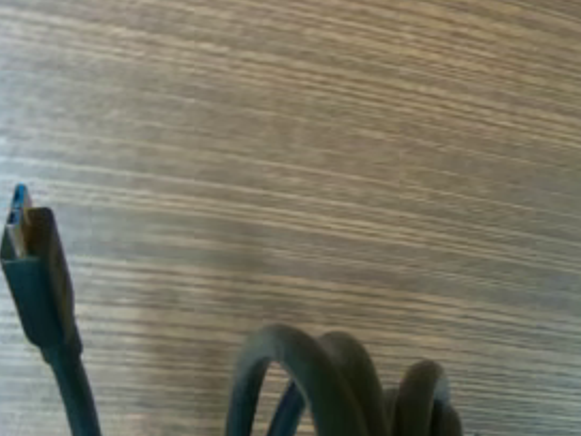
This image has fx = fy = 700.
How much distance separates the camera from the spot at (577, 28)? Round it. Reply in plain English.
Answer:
It's roughly 9 in from the lens.
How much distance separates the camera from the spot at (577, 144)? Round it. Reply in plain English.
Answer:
It's roughly 9 in from the lens.
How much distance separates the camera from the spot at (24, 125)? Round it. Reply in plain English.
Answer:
It's roughly 8 in from the lens.
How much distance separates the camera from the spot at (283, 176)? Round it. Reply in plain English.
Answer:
It's roughly 8 in from the lens.
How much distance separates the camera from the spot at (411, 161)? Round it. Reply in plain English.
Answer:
It's roughly 9 in from the lens.
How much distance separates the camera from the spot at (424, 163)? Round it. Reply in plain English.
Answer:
It's roughly 9 in from the lens.
